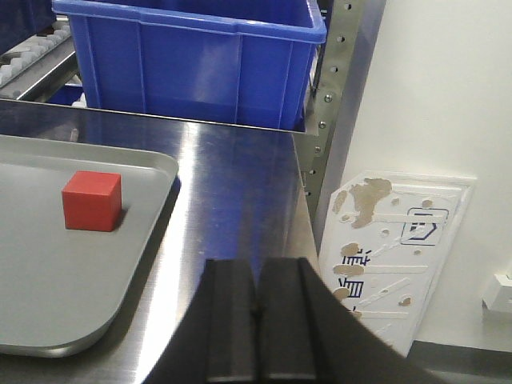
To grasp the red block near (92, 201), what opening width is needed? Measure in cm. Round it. 4 cm
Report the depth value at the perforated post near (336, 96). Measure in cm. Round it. 70 cm
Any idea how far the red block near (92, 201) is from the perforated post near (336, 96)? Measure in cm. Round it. 50 cm
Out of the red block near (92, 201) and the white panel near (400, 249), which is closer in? the red block
